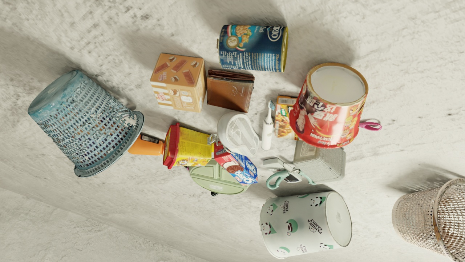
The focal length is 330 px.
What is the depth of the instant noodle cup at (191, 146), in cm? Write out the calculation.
Endpoints: (164, 146), (213, 146)
Physical size ≈ 14.2 cm
Size in the image = 213 - 164 = 49 px
Depth = focal length · physical size / size in the image = 330 · 14.2 / 49 = 95.6 cm
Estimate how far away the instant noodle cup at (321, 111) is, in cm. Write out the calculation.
Endpoints: (328, 62), (328, 148)
Physical size ≈ 16.0 cm
Size in the image = 148 - 62 = 86 px
Depth = focal length · physical size / size in the image = 330 · 16.0 / 86 = 61.4 cm
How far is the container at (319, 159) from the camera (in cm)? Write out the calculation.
Endpoints: (293, 162), (345, 162)
Physical size ≈ 13.6 cm
Size in the image = 345 - 293 = 52 px
Depth = focal length · physical size / size in the image = 330 · 13.6 / 52 = 86.3 cm
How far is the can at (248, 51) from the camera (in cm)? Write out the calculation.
Endpoints: (216, 45), (287, 48)
Physical size ≈ 12.1 cm
Size in the image = √((287 - 216)² + (48 - 45)²) = 71 px
Depth = focal length · physical size / size in the image = 330 · 12.1 / 71 = 56.2 cm
